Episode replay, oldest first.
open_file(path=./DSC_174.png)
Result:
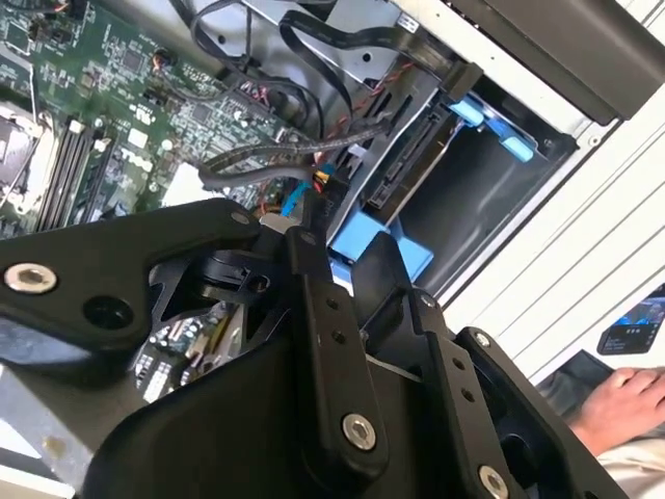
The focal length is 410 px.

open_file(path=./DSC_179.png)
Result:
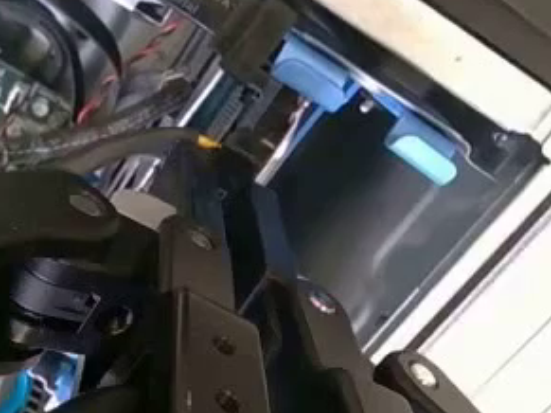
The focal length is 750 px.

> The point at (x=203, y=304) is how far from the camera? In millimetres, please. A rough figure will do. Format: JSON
{"answer_mm": 102}
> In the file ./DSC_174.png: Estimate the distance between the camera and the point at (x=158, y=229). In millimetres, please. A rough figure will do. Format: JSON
{"answer_mm": 93}
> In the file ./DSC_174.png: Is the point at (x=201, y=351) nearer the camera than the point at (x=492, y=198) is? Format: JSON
{"answer": false}
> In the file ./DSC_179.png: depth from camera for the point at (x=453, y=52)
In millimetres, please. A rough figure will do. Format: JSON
{"answer_mm": 152}
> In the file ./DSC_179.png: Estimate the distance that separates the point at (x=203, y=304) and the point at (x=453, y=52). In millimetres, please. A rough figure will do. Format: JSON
{"answer_mm": 80}
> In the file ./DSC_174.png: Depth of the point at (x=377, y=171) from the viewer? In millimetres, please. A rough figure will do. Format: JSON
{"answer_mm": 214}
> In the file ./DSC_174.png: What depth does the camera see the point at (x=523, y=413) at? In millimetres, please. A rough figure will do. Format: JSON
{"answer_mm": 100}
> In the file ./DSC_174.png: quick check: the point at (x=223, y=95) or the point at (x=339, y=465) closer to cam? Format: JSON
{"answer": "point at (x=339, y=465)"}
